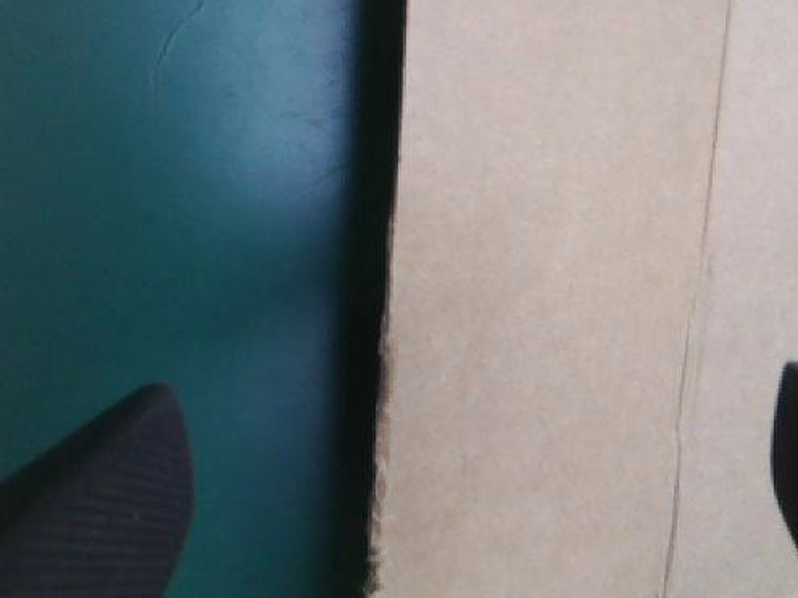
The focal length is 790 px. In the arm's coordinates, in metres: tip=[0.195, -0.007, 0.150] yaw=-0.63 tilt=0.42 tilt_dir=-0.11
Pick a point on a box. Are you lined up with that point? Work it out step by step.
Box: at (606, 199)
Where the gripper would land: (359, 308)
Gap right in the picture ≈ 0.067 m
Gap up in the picture ≈ 0.023 m
Picture right, in the arm's axes = (cos(yaw), sin(yaw)) = (cos(-0.63), sin(-0.63)) = (0.808, -0.589)
Picture up, in the arm's axes = (-sin(yaw), cos(yaw)) = (0.589, 0.808)
Move = gap right × picture right + gap up × picture up = 0.067 × (0.808, -0.589) + 0.023 × (0.589, 0.808) = (0.068, -0.021) m
Target = tip + move = (0.195, -0.007) + (0.068, -0.021) = (0.263, -0.028) m
Length of the move = √(0.068² + (-0.021)²) = 0.071 m
Lined up (within 0.02 m)? 0.071 ≥ 0.02, so no
